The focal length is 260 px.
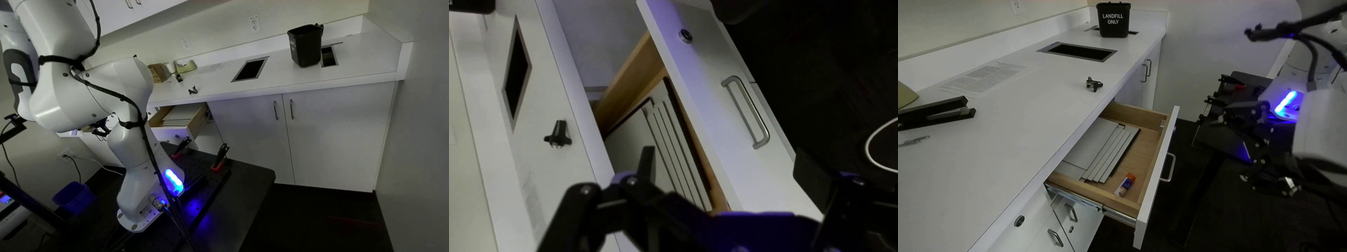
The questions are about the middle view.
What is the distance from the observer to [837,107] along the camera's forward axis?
91.8 centimetres

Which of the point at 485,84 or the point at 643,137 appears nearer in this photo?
the point at 643,137

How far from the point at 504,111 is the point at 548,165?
19.15 inches

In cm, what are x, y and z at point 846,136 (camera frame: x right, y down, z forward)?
(60.4, 3.3, 91.0)

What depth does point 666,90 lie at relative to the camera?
0.512m

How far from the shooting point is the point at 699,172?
18.89 inches

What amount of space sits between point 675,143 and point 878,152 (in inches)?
29.87

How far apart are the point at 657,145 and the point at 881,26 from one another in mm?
812

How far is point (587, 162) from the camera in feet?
1.504

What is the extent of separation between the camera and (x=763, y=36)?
106.5 centimetres

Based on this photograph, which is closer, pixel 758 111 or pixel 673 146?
pixel 758 111

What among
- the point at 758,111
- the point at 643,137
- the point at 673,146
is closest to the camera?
the point at 758,111

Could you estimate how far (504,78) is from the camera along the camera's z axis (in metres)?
0.862

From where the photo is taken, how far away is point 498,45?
869mm

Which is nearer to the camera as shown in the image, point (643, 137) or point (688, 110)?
point (688, 110)

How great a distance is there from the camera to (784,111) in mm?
1050

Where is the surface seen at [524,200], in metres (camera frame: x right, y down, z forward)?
(-0.510, 0.247, 0.871)

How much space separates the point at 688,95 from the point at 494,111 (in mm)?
959

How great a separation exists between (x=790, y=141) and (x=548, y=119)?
2.914 ft

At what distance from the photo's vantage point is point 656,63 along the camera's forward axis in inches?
19.52

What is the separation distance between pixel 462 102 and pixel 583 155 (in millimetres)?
786

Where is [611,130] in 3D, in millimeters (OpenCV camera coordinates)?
(-173, 11, 687)

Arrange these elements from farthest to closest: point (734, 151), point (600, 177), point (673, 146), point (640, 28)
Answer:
point (640, 28)
point (673, 146)
point (600, 177)
point (734, 151)
